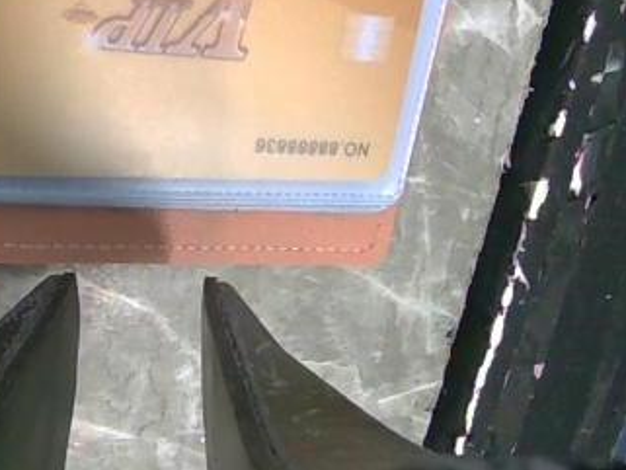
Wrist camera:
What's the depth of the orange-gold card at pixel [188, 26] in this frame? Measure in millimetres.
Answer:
It's 139 millimetres away.
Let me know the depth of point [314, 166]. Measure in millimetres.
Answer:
It's roughly 162 millimetres from the lens.
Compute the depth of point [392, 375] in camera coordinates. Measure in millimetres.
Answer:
I'd estimate 212 millimetres.
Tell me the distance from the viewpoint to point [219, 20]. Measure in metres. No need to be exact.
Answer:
0.14 metres.
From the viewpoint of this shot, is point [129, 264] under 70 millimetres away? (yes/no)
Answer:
No
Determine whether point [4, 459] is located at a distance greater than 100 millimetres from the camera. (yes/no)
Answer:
No
